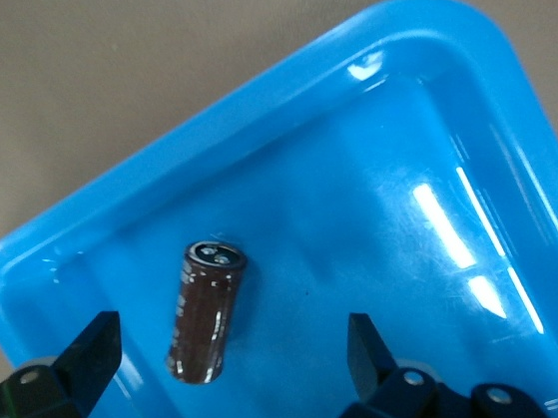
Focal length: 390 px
Give your best guess for how wide the capacitor is. Give it in millimetres. Answer: 25 millimeters
